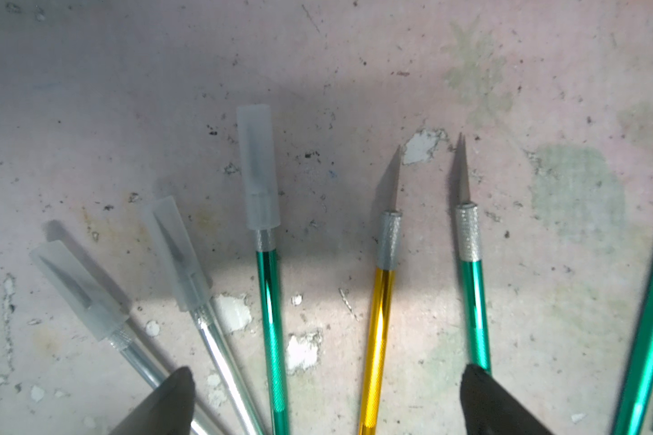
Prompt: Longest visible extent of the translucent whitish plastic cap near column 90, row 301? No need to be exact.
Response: 4 cm

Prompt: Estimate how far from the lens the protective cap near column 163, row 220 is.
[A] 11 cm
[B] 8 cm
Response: [A]

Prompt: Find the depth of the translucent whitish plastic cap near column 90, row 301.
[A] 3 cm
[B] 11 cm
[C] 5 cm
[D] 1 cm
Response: [B]

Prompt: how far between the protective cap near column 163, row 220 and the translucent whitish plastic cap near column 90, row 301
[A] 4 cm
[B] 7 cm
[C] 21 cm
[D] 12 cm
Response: [A]

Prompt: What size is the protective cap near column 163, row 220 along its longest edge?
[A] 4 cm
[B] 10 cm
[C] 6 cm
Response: [A]

